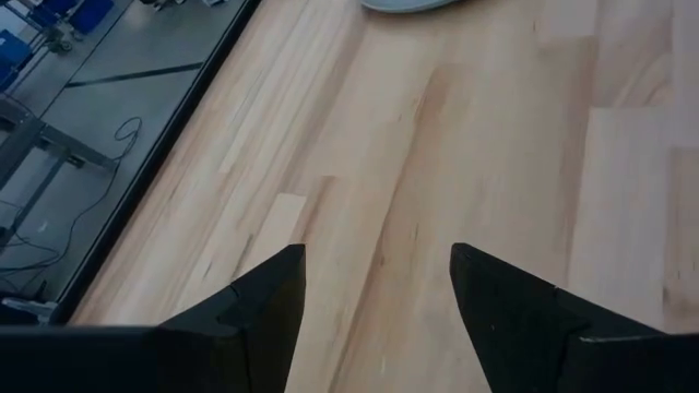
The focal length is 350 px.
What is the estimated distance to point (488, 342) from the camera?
0.273 ft

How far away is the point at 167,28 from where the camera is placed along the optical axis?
11.076 ft

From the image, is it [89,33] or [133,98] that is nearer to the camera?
[133,98]

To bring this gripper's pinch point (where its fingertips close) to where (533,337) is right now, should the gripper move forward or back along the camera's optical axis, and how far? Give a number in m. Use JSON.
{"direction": "back", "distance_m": 0.043}

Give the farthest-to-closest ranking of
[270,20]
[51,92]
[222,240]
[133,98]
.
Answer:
[51,92] > [133,98] > [270,20] > [222,240]

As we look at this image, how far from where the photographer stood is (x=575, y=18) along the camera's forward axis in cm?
31.8

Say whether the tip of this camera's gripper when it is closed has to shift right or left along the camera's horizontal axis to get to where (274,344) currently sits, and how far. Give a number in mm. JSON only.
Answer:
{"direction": "left", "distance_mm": 27}

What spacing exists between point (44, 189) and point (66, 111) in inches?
50.31

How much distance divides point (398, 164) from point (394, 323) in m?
0.14

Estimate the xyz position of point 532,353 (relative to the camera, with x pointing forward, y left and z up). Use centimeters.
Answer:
(6.7, -3.5, -2.9)

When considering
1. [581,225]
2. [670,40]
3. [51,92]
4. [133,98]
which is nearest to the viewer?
[581,225]

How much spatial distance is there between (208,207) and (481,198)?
0.31 metres

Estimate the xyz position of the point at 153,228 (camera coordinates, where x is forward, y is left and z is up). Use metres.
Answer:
(0.455, 0.257, -0.037)

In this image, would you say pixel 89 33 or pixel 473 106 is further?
pixel 89 33

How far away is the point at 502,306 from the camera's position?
3.03 inches

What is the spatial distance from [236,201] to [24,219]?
3.11 m

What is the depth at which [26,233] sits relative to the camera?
8.370 ft

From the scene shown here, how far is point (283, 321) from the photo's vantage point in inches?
3.22

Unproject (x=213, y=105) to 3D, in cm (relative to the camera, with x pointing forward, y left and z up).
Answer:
(53.6, 21.0, 14.4)

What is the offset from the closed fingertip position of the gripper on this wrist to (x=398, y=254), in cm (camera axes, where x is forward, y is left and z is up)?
(17.6, -2.7, -2.5)

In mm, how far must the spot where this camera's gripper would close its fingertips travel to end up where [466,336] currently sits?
159

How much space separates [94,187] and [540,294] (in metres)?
3.02

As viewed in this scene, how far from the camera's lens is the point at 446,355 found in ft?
0.77

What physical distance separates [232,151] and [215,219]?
0.10 m

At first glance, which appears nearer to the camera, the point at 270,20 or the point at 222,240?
the point at 222,240

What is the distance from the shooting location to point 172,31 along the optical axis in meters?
3.28

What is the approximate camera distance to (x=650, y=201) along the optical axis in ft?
0.73
